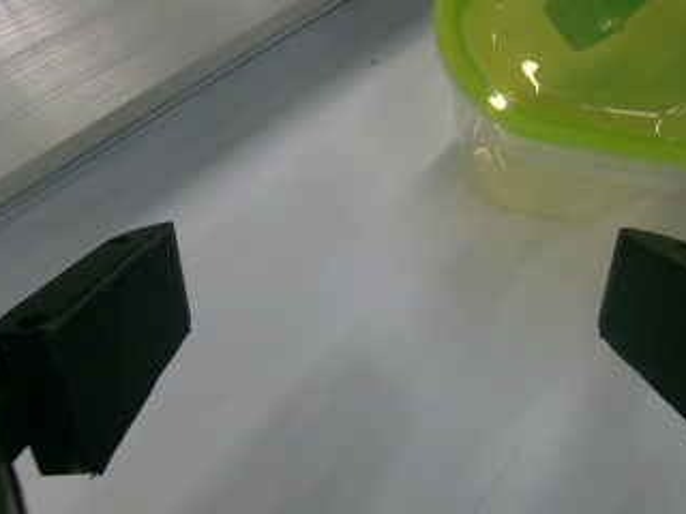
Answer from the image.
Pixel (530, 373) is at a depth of 142 mm.
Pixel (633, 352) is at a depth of 86 mm.
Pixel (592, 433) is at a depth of 132 mm.
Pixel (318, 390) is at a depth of 143 mm.
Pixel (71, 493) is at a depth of 131 mm.
